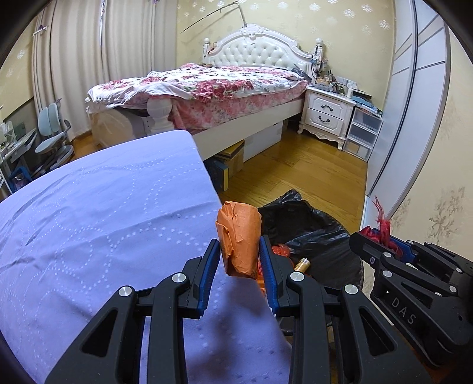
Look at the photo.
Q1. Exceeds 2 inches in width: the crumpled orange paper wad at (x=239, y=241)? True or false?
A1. false

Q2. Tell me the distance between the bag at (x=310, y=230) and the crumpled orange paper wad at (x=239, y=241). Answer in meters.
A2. 0.324 meters

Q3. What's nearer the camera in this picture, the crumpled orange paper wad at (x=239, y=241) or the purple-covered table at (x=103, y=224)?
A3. the crumpled orange paper wad

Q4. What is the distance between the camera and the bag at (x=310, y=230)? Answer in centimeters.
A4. 38.5 centimeters

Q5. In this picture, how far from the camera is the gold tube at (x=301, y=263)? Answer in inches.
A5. 13.5 inches

